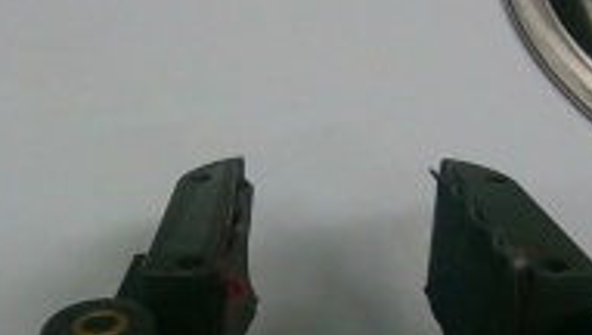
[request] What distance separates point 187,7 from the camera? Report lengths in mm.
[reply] 166 mm
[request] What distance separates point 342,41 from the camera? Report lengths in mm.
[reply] 163 mm
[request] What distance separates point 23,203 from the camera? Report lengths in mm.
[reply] 129 mm
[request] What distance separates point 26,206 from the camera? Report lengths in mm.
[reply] 129 mm
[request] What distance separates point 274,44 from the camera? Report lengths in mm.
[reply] 161 mm
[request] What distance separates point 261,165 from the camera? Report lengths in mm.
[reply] 139 mm
